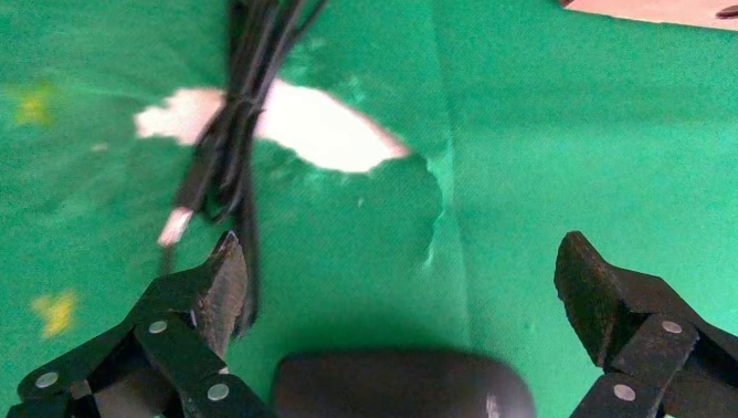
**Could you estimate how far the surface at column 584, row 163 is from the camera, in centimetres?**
25.6 centimetres.

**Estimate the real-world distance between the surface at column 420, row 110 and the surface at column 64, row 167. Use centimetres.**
Just about 16.3 centimetres.

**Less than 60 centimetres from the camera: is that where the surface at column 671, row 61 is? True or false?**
True

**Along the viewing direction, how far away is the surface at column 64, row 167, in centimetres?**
Somewhere near 20.5 centimetres.

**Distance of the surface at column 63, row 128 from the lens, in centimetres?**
Its depth is about 20.6 centimetres.

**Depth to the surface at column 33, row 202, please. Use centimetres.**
Its depth is about 20.3 centimetres.

